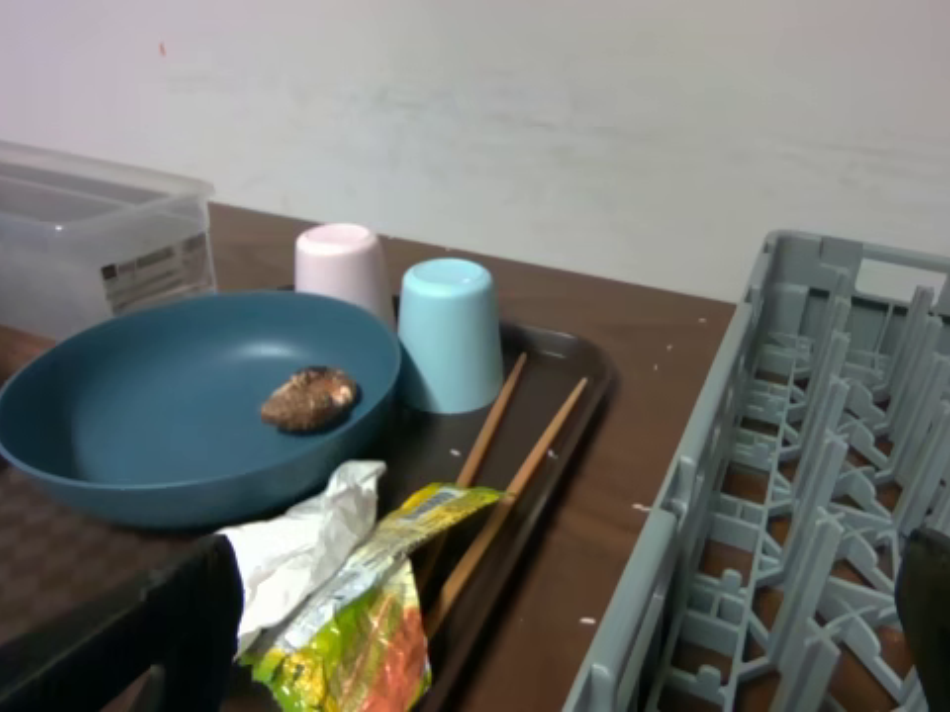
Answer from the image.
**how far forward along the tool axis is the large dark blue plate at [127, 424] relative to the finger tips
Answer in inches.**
About 10 in.

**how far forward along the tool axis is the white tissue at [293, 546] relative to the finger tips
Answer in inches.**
About 5 in.

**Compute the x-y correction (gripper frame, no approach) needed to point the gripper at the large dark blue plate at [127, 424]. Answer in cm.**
The alignment correction needed for the large dark blue plate at [127, 424] in the gripper's frame is 26 cm left and 12 cm down.

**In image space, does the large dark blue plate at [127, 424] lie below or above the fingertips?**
The large dark blue plate at [127, 424] appears above the fingertips in the shot.

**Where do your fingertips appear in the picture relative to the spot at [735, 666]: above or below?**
In the picture, the fingertips are above the spot at [735, 666].

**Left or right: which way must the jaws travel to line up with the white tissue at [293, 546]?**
I'd say left.

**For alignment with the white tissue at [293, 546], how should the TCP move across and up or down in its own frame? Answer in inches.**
The alignment correction needed for the white tissue at [293, 546] in the tool frame is 5 in left and 4 in down.

